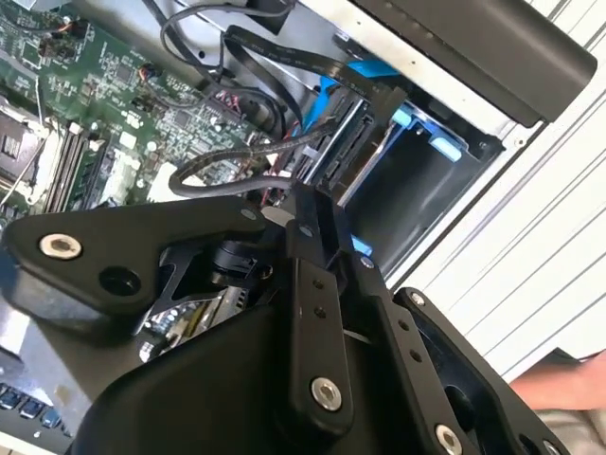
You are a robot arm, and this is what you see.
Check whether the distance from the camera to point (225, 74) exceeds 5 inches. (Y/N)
Y
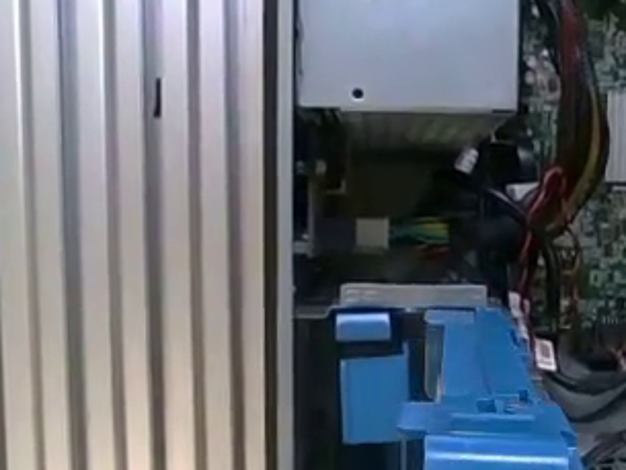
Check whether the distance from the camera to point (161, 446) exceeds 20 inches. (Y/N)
N
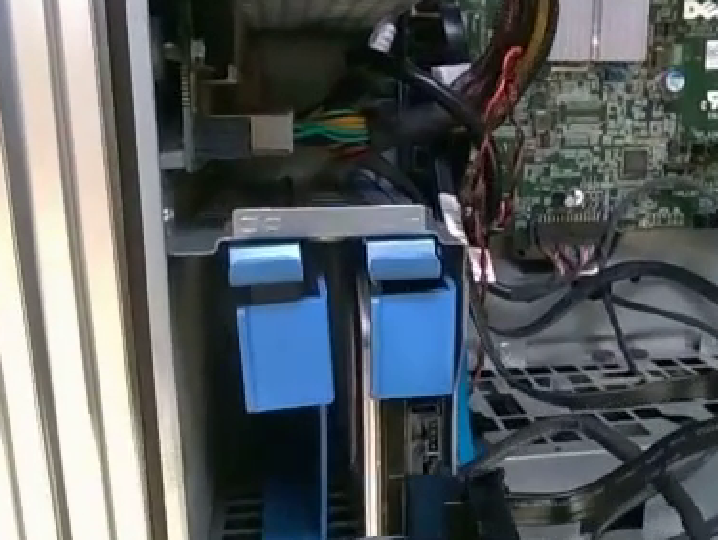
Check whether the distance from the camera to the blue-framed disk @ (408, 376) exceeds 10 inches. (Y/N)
N
